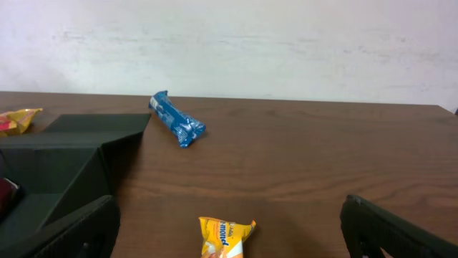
can u tell if the blue snack packet is left or right of gripper
Reply in plain English. Answer: The answer is left.
In the approach direction, what's the distance between the fingertips and the blue snack packet? Measure in millimetres. Reply in plain English. Answer: 314 mm along the approach axis.
